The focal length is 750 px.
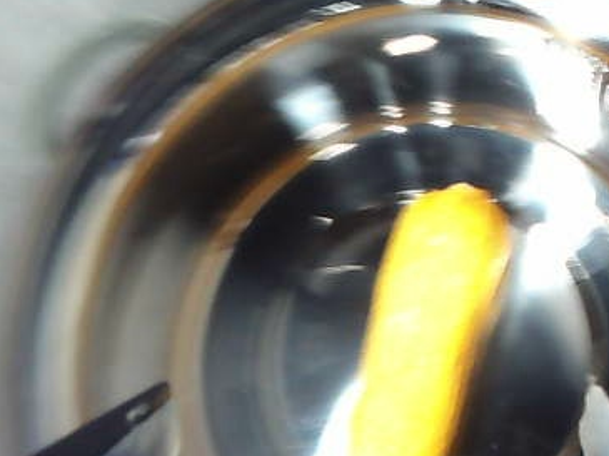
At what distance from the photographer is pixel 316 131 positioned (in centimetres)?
29.2

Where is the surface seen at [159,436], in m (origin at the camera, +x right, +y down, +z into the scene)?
(-0.023, 0.033, 0.120)

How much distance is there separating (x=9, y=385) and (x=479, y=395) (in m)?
0.166

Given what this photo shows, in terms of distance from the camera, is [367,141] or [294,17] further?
[367,141]

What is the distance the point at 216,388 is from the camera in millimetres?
291

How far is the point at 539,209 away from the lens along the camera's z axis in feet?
0.952

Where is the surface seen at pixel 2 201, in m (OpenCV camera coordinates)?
(-0.159, -0.014, 0.419)

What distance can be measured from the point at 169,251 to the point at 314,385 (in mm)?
82

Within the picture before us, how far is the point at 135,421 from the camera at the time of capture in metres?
0.113

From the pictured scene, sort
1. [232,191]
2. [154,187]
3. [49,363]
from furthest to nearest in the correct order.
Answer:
[232,191]
[154,187]
[49,363]

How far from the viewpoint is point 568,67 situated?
253 mm

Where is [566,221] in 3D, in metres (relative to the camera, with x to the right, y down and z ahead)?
(0.102, -0.003, 0.284)

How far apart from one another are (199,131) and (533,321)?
0.484ft

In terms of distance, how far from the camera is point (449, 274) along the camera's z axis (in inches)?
9.89

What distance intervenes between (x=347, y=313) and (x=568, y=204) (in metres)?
0.098

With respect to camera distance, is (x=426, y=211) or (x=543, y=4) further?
(x=426, y=211)

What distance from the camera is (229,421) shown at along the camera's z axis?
11.44 inches

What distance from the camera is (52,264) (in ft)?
0.779

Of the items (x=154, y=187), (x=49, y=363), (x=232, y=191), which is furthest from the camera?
(x=232, y=191)

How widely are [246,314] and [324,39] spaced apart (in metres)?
0.113

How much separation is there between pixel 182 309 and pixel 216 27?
10.0 cm

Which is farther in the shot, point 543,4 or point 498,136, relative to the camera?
point 498,136

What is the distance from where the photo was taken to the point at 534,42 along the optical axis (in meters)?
0.250
